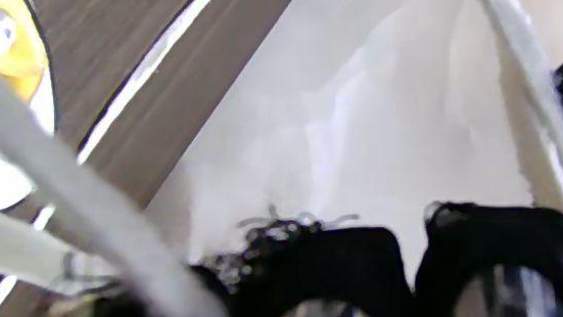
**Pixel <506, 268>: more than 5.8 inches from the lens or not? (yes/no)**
No

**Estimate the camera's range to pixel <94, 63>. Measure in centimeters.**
About 30.9 centimeters

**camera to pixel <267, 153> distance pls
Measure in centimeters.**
About 51.7 centimeters

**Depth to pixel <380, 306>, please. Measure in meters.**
About 0.067 meters

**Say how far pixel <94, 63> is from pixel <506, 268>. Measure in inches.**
About 10.9 inches

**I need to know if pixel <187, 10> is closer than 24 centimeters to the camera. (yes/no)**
No

